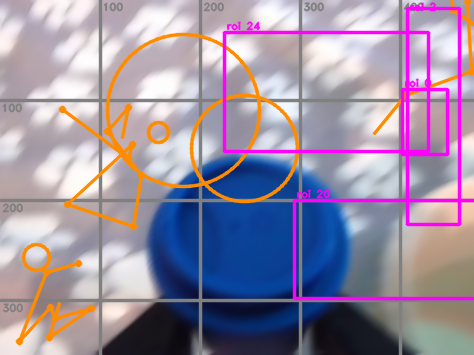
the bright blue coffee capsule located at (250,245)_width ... 0.033 m
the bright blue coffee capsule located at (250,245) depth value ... 0.095 m
